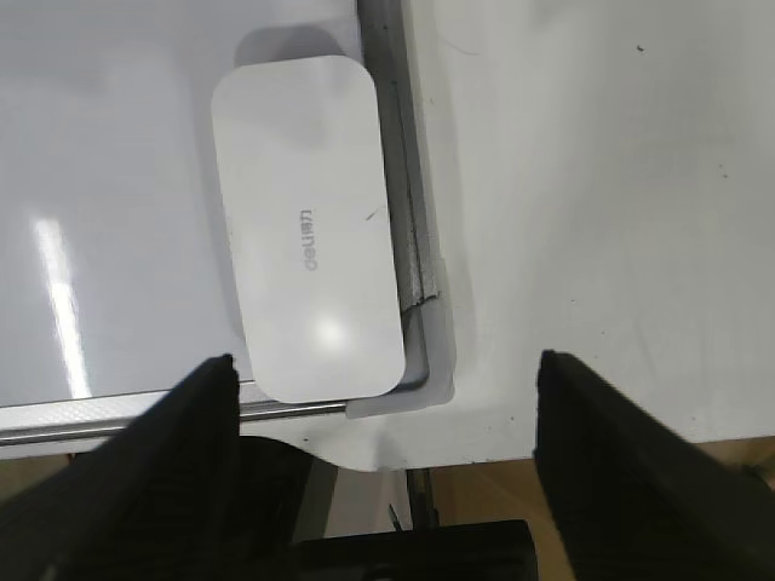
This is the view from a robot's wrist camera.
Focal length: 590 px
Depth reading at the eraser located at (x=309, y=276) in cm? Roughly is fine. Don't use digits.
twenty-three centimetres

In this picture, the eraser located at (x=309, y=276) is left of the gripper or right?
left

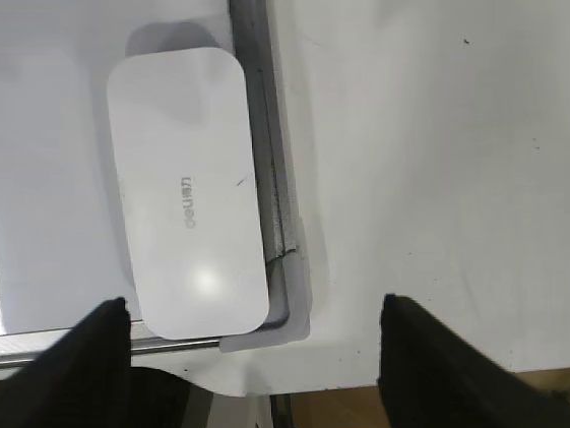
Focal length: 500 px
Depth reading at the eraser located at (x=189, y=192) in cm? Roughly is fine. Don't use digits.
twenty-two centimetres

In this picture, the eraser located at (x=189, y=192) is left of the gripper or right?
left

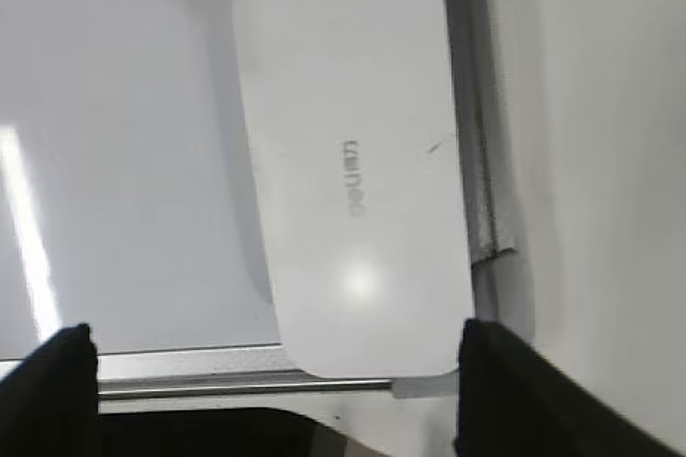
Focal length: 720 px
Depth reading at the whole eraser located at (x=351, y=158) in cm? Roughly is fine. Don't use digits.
twenty-one centimetres

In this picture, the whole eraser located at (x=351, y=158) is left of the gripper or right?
right

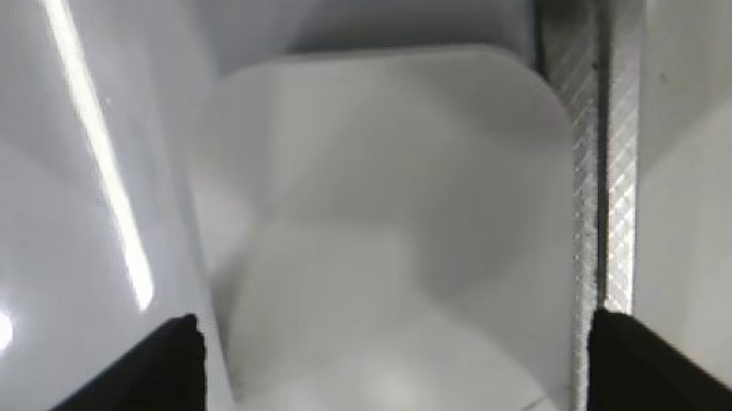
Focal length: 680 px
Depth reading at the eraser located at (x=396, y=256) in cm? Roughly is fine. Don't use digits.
eleven centimetres

